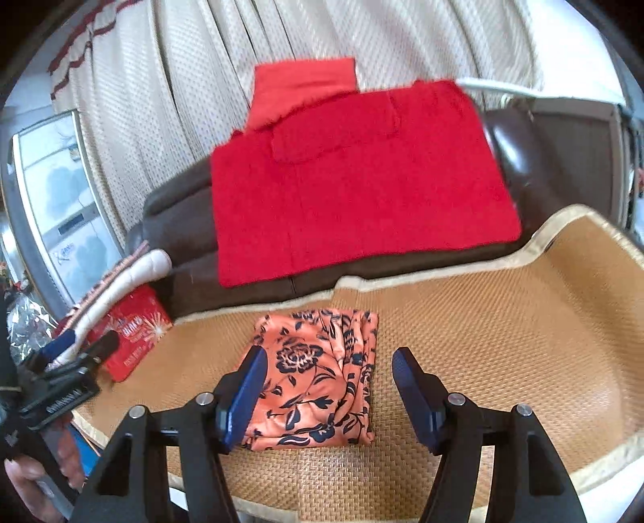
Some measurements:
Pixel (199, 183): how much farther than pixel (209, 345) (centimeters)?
19.8 cm

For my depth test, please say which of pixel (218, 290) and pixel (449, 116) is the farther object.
pixel (218, 290)

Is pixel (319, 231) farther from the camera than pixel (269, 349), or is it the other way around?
pixel (319, 231)

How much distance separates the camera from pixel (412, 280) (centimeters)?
55.1 cm

